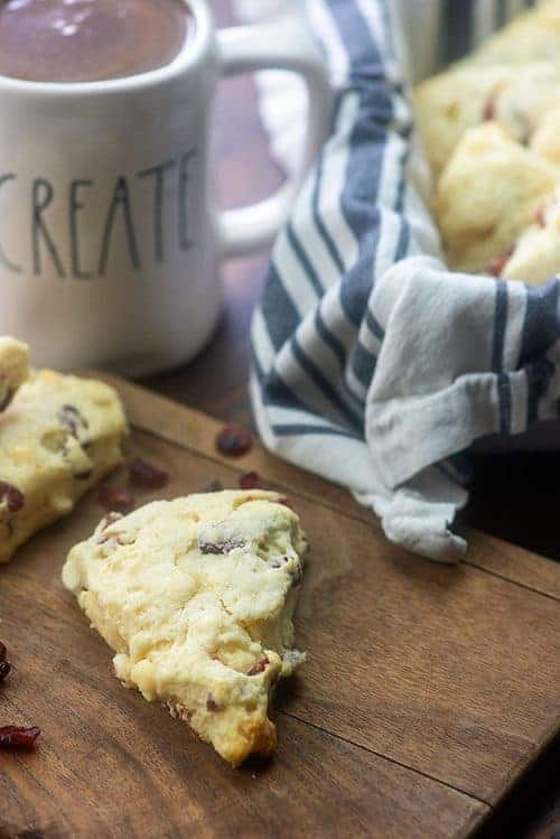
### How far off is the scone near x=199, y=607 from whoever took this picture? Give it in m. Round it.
0.54 m

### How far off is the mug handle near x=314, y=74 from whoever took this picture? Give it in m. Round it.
0.67 m

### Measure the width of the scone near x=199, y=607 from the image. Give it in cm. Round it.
8 cm

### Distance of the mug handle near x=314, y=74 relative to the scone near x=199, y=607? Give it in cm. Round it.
23 cm

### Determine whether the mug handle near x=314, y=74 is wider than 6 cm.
No

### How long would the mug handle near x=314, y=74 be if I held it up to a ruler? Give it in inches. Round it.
3 in

